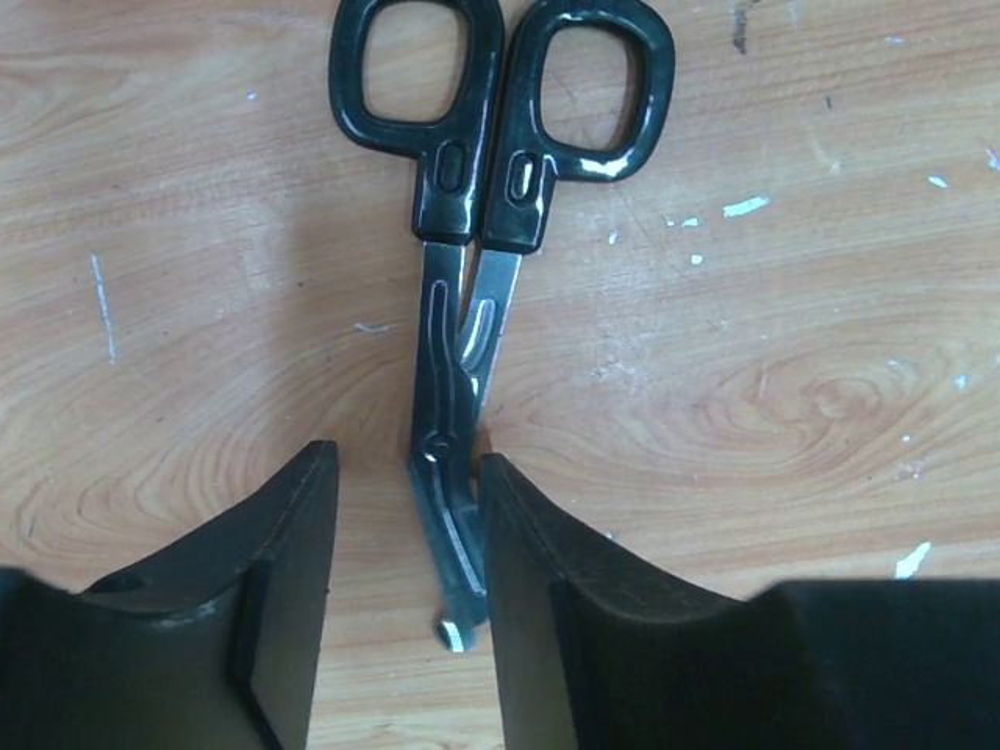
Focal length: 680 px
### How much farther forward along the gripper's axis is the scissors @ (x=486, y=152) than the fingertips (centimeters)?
3.5

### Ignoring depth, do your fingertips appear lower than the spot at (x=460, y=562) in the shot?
no

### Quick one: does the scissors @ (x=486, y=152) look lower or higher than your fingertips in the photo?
higher

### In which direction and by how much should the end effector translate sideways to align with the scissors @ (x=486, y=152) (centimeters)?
1.5 right

